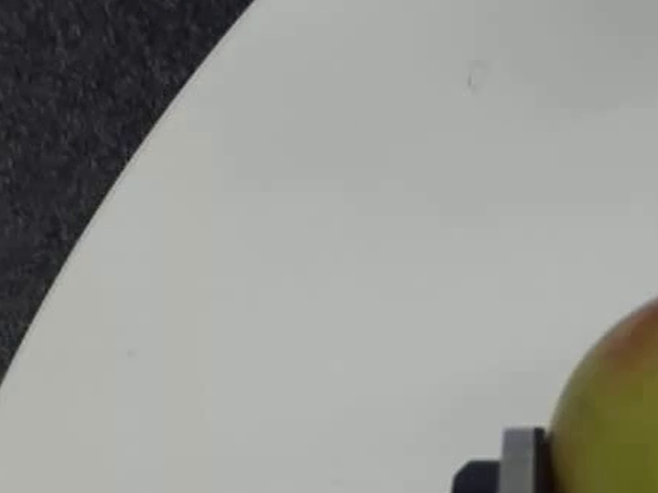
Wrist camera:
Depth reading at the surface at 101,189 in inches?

The depth is 48.6 in.

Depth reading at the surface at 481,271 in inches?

The depth is 11.6 in.

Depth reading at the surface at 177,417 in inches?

The depth is 13.5 in.

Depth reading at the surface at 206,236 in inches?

The depth is 13.1 in.

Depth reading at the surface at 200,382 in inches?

The depth is 13.3 in.

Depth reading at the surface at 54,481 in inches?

The depth is 14.4 in.

